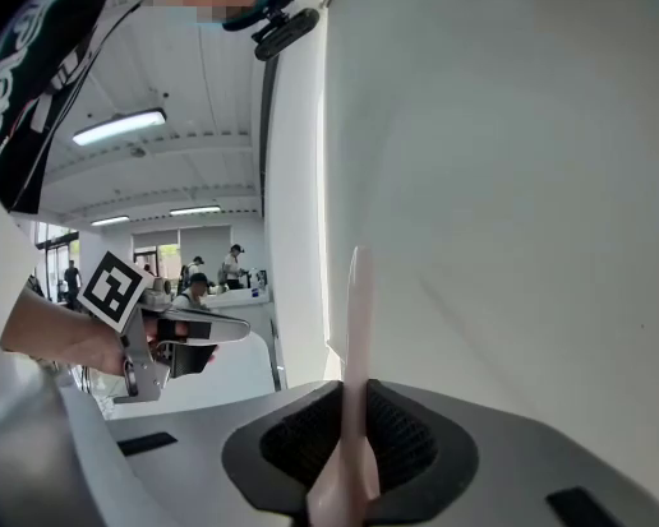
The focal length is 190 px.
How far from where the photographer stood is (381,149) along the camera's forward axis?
0.314 m

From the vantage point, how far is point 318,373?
2.139ft

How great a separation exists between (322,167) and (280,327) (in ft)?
1.846

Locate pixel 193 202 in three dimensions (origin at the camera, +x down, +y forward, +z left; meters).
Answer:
(-1.569, 4.336, 3.391)

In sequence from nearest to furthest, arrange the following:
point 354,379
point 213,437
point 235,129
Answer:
point 213,437
point 354,379
point 235,129

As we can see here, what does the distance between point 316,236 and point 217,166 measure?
390.1 centimetres

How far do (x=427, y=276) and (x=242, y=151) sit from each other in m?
3.632

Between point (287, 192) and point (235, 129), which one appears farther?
point (235, 129)

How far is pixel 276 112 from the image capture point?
63.1 centimetres

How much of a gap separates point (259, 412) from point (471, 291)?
0.202 m

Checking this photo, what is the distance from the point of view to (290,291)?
634 mm

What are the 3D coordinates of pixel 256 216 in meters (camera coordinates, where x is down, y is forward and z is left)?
(-1.255, 4.989, 1.933)

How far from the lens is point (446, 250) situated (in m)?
0.196

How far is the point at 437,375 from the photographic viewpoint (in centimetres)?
19.6

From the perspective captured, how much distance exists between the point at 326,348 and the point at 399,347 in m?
0.447

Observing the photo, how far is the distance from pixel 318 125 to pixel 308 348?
825mm

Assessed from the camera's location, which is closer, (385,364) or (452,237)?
(452,237)

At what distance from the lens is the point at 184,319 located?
188mm

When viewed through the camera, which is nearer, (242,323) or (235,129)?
(242,323)

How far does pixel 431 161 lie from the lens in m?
0.211

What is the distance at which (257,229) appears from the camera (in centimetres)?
497.0

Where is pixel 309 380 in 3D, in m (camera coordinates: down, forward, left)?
(0.430, 0.640, 0.081)

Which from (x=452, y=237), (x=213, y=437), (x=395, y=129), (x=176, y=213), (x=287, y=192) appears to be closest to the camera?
(x=213, y=437)
